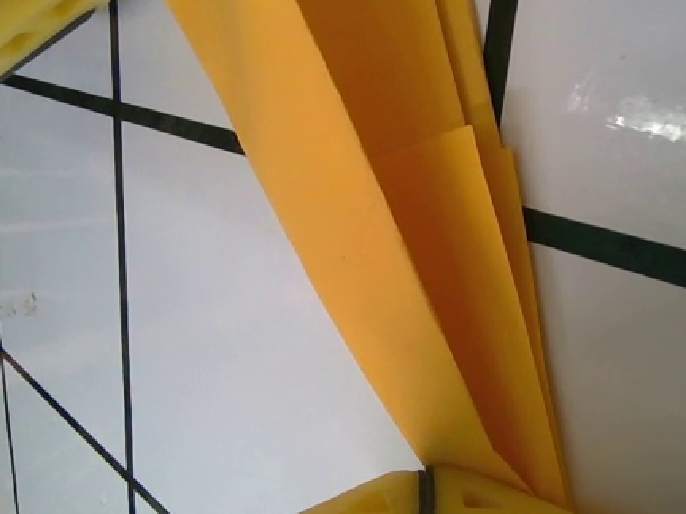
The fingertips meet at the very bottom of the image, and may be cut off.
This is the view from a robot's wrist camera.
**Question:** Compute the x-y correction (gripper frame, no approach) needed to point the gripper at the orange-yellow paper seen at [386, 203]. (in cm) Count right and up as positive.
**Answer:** [-0.6, 4.4]

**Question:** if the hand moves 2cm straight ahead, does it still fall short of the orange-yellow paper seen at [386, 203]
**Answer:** No

